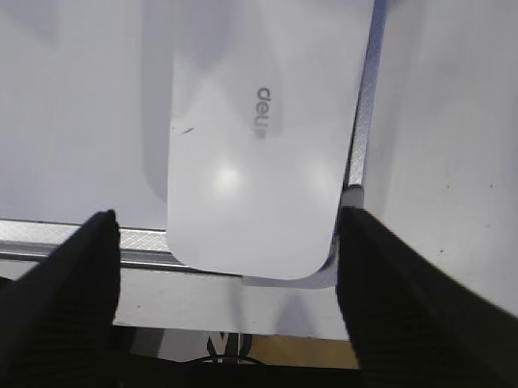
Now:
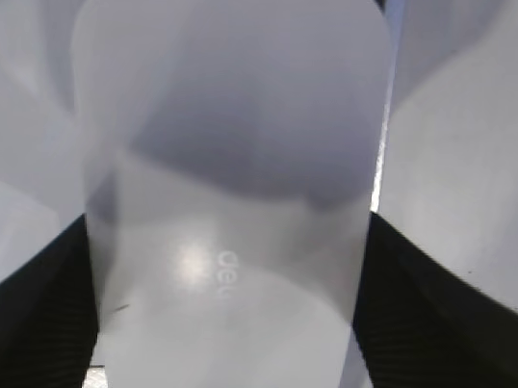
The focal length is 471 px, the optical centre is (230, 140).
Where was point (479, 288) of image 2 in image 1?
[455, 205]
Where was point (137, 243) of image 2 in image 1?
[204, 78]
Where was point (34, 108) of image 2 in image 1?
[135, 12]
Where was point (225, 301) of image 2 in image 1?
[258, 131]
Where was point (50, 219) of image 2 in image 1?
[131, 101]
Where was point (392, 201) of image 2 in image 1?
[386, 118]
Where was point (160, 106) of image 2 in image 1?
out of view
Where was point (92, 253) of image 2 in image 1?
[174, 84]
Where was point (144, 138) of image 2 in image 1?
[219, 2]
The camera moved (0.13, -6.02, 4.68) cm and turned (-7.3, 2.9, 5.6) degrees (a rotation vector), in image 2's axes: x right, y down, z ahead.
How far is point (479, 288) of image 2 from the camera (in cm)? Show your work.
In image 1: (455, 205)
Lens distortion: small
Corrected for the turn = (455, 205) rotated by (7.3, -2.9, -5.6) degrees = (427, 123)
Parallax in y = 123 - 288 = -165 px
Pixels from centre = 123 - 140 = -17 px
Depth = (focal length * move down - pixels from centre * move ahead) / parallax = (471 * (-6.02) - (-17) * 4.68) / (-165) = (-2835.42 - (-79.56)) / (-165) = -2755.86 / (-165) = 16.7 cm
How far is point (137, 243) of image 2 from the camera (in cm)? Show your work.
In image 1: (204, 78)
Lens distortion: small
Corrected for the turn = (204, 78) rotated by (7.3, -2.9, -5.6) degrees = (170, 19)
Parallax in y = 19 - 243 = -224 px
Pixels from centre = 19 - 140 = -121 px
Depth = (focal length * move down - pixels from centre * move ahead) / parallax = (471 * (-6.02) - (-121) * 4.68) / (-224) = (-2835.42 - (-566.28)) / (-224) = -2269.14 / (-224) = 10.1 cm
